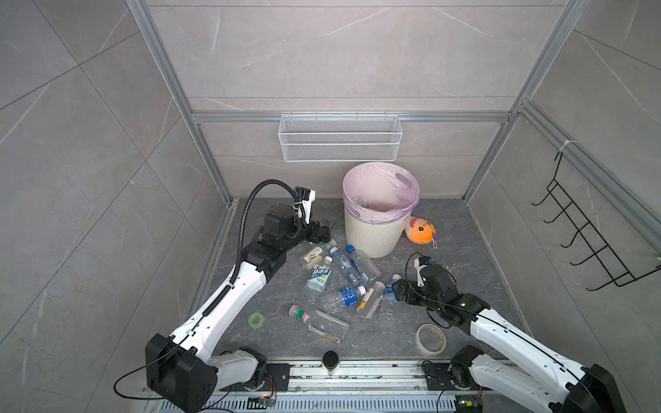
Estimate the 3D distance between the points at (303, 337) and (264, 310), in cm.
17.1
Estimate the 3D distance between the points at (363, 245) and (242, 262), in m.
0.522
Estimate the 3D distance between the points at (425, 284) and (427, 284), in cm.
0.9
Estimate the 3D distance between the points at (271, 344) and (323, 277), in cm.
27.2
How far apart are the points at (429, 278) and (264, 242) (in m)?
0.420
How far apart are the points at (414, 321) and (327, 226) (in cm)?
48.8
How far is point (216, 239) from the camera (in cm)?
114.1
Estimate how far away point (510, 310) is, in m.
0.889
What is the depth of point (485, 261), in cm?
101.1
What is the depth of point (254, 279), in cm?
50.0
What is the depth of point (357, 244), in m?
0.971
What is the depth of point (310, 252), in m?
0.969
